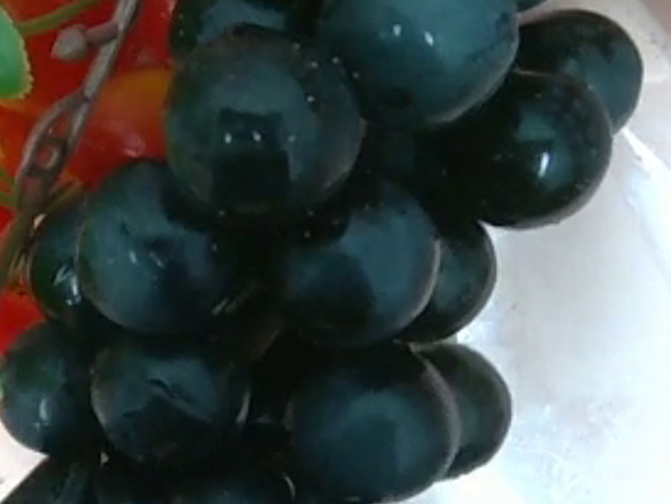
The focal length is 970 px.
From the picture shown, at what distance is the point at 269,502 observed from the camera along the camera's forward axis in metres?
0.107

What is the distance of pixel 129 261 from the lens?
0.320 feet

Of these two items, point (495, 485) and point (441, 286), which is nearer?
point (441, 286)

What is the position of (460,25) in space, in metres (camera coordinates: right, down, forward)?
(0.011, -0.021, 0.096)

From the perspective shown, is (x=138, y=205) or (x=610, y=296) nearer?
(x=138, y=205)

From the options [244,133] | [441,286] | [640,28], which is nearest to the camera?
[244,133]

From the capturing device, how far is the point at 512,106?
10.7cm

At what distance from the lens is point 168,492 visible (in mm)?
108

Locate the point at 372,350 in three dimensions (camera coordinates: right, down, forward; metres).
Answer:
(0.004, 0.011, 0.108)

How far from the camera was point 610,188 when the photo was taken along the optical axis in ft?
0.480

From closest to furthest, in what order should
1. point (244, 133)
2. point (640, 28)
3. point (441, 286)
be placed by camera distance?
point (244, 133) → point (441, 286) → point (640, 28)

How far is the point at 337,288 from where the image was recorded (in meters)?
0.099

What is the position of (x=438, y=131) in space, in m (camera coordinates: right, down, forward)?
(0.011, -0.013, 0.107)

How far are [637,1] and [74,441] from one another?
0.316 ft

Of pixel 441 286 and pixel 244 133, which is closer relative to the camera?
pixel 244 133

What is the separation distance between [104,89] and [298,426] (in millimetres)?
47

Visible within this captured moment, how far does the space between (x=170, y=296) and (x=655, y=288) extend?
0.080 meters

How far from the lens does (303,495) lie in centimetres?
11.3

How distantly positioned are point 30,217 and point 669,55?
0.090 metres

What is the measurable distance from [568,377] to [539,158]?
5.3cm

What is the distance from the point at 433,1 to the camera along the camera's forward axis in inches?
3.74

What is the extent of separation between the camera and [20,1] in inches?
4.63
